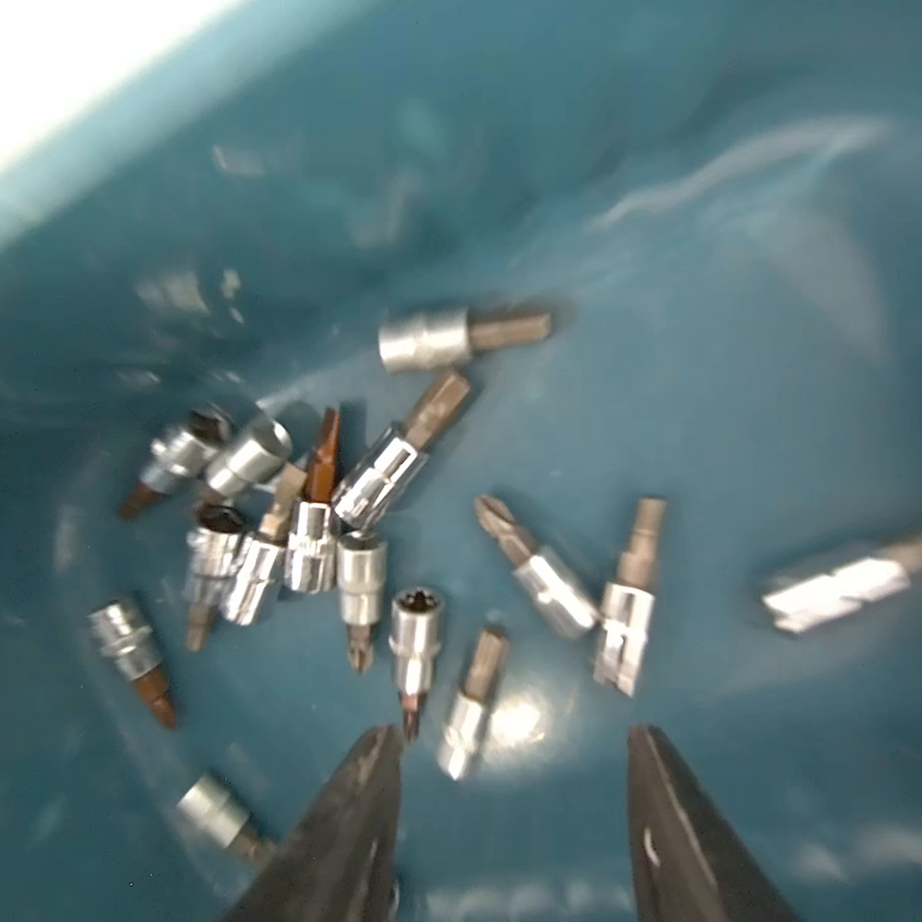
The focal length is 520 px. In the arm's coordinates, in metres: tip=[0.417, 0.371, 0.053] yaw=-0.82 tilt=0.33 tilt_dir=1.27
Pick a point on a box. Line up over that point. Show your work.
Box: pixel (833, 240)
Going straight down, the gripper lands at: (537, 672)
Error right in the image ≈ 0.054 m
Error up in the image ≈ 0.087 m
Image right, in the arm's axes = (cos(yaw), sin(yaw)) = (cos(-0.82), sin(-0.82)) = (0.682, -0.731)
Image up, in the arm's axes = (-sin(yaw), cos(yaw)) = (0.731, 0.682)
Move = error right × image right + error up × image up = 0.054 × (0.682, -0.731) + 0.087 × (0.731, 0.682) = (0.100, 0.020) m
New position = tip + move = (0.417, 0.371) + (0.100, 0.020) = (0.517, 0.391) m
Distance to move = √(0.100² + 0.020²) = 0.102 m
Lined up to begin with (within 0.02 m)? 0.102 ≥ 0.02, so no
